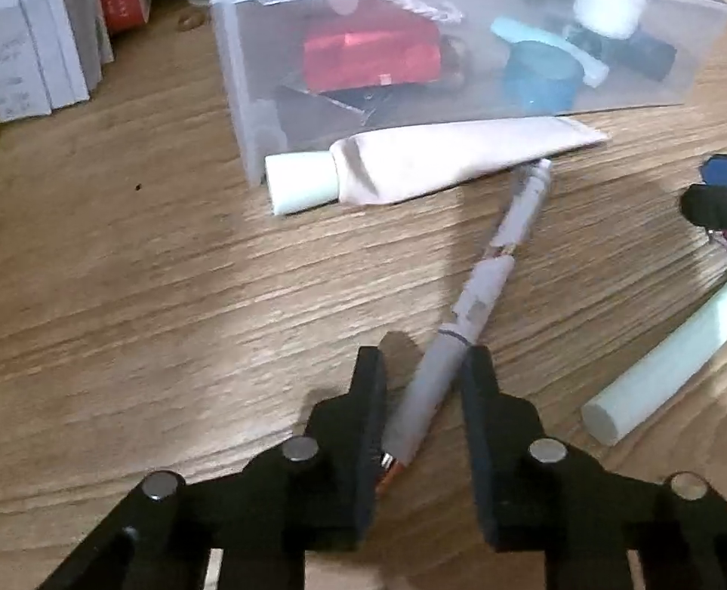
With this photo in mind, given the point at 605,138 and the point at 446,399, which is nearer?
the point at 446,399

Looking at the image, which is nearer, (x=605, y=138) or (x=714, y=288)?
(x=714, y=288)

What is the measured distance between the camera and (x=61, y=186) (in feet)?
0.587

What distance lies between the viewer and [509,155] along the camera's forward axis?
171 millimetres

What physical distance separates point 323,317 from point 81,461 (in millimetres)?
93

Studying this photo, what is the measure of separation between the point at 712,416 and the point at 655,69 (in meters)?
0.174

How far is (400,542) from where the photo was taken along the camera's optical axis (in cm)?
11.0

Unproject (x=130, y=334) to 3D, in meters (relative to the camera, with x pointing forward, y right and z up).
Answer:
(0.142, -0.079, -0.015)

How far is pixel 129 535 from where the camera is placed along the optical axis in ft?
0.205

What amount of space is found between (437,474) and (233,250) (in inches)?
3.95

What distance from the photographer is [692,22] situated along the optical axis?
15.5cm

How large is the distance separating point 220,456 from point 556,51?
0.193 m

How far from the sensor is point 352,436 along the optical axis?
0.089 m

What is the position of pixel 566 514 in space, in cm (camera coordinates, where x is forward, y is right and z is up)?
(6.2, 3.0, -3.6)

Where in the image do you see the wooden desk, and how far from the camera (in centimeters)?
(87, 287), 15.2 centimeters

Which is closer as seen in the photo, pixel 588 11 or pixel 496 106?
pixel 588 11

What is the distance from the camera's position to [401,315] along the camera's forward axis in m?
0.146

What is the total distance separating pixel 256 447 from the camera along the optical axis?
0.124 metres
